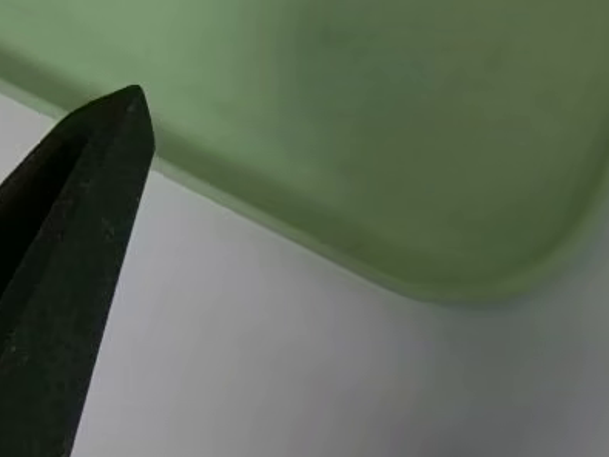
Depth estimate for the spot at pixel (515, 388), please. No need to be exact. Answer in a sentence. Judging by eye, the spot at pixel (515, 388) is 8in from the camera.
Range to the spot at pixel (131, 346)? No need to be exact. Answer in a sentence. The spot at pixel (131, 346) appears at a camera distance of 10in.
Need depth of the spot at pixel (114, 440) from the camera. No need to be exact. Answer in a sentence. Seen from the camera, the spot at pixel (114, 440) lies at a depth of 10in.
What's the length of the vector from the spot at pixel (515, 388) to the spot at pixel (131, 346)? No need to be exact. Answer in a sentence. Between the spot at pixel (515, 388) and the spot at pixel (131, 346), the distance is 4in.
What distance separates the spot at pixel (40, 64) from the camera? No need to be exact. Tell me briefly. The spot at pixel (40, 64) sits 10in from the camera.
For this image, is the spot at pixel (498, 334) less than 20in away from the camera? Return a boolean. True
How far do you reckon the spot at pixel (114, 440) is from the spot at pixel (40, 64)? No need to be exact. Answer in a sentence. The Euclidean distance from the spot at pixel (114, 440) to the spot at pixel (40, 64) measures 4in.
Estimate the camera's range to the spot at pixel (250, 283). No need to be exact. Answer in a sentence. From the viewpoint of this photo, the spot at pixel (250, 283) is 9in away.
